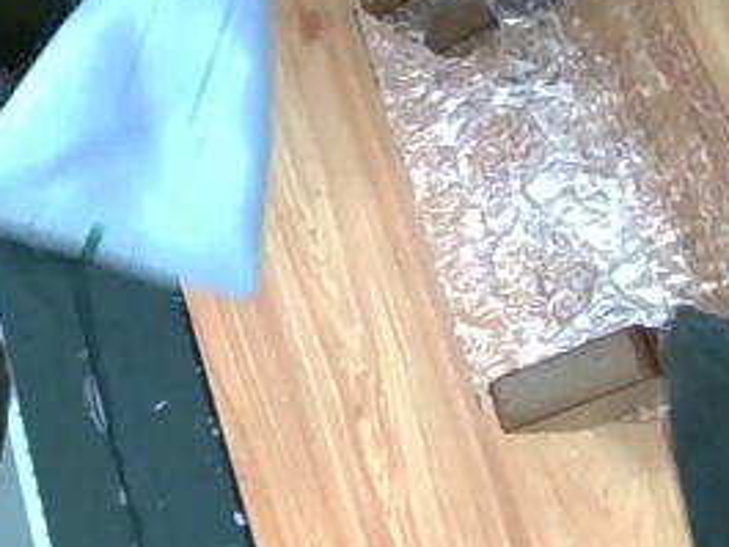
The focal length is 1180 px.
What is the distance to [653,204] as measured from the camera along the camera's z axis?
1.459 feet

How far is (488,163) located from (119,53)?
10.00 inches

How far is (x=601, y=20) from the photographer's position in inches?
19.43

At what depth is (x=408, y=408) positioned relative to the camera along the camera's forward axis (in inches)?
20.58

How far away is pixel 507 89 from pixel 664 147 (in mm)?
81

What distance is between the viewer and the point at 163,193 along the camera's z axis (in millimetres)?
183

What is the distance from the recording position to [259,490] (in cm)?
55.7

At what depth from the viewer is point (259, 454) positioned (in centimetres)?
55.9

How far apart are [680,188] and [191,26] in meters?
0.31

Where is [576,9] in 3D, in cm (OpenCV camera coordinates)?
(9.0, -11.3, 49.9)

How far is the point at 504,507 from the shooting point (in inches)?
19.50

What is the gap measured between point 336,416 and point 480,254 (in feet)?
0.46

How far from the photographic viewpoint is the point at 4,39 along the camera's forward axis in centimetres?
62.0

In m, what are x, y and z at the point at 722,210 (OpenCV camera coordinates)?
(0.138, -0.025, 0.460)

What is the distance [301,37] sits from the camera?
0.57 m

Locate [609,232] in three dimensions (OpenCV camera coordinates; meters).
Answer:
(0.085, -0.015, 0.412)
